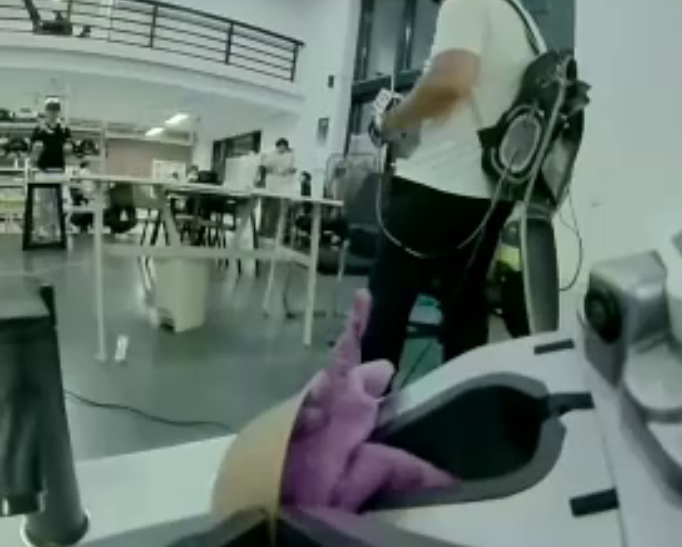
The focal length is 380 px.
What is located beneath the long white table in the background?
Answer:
A pale bin
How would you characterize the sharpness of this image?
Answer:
Somewhat blurry and low in detail
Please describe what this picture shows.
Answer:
A soft purple-pink item rests beside a tan curved object in the foreground, while a person wearing a backpack with cables stands in a large room with tables and other people behind.
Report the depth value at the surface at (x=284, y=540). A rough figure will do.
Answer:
3 inches.
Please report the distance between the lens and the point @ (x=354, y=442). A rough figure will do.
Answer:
5 inches.
